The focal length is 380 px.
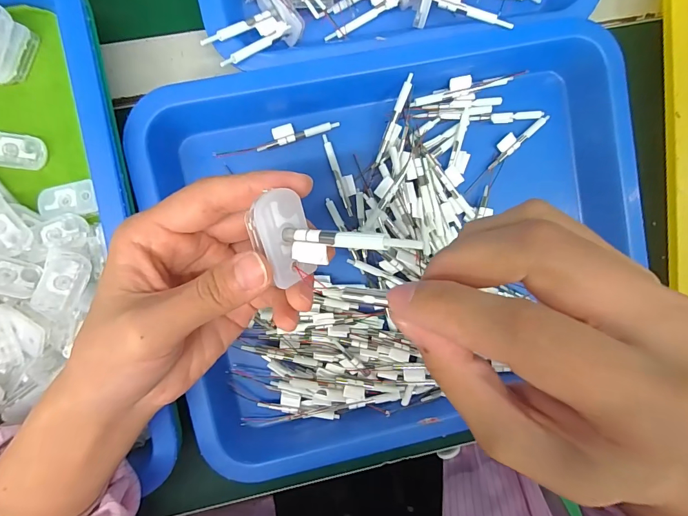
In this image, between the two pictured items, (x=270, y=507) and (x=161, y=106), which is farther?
(x=270, y=507)

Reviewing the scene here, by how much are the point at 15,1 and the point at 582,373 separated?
334 mm

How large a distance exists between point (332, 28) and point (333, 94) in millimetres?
45

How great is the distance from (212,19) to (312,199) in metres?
0.125

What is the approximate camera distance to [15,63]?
227mm

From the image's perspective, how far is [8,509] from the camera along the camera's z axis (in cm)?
17.7

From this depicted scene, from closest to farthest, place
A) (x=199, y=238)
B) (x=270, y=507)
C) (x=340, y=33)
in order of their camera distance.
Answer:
1. (x=199, y=238)
2. (x=340, y=33)
3. (x=270, y=507)

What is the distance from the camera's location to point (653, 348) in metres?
0.093

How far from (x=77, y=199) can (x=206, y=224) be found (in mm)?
135

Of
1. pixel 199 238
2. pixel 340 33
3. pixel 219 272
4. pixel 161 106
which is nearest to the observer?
pixel 219 272

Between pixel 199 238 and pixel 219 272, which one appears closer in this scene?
pixel 219 272

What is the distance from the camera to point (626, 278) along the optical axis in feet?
0.328

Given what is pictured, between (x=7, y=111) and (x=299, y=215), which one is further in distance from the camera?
(x=7, y=111)

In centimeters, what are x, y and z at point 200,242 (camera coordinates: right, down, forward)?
(-6.4, -0.7, 16.9)

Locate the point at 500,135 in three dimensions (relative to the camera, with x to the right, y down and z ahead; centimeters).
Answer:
(11.5, -9.0, 27.7)

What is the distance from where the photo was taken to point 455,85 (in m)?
0.265

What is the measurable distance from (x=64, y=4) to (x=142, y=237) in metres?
0.162

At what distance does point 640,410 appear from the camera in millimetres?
87

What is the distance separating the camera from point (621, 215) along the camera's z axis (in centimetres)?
26.8

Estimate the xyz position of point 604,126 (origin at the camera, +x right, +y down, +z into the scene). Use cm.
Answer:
(18.3, -9.2, 26.5)

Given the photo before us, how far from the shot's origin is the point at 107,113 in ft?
0.721

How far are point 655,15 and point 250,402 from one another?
421mm

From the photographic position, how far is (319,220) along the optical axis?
0.273 metres
